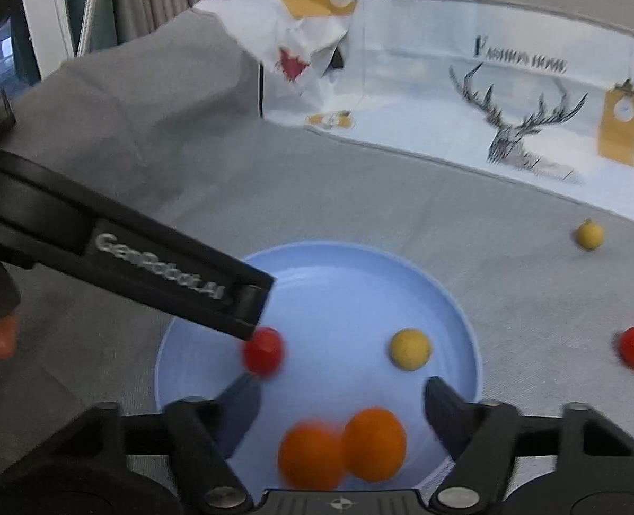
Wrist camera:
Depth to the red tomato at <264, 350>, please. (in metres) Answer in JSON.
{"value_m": 0.232}
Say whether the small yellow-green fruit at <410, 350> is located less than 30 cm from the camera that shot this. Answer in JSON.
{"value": true}
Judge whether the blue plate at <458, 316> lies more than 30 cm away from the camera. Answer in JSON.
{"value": false}
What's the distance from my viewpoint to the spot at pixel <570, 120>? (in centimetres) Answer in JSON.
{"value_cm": 42.9}
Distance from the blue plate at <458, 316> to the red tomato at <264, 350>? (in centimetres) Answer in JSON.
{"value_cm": 12.3}
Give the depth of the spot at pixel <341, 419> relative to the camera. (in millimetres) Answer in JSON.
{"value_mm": 213}
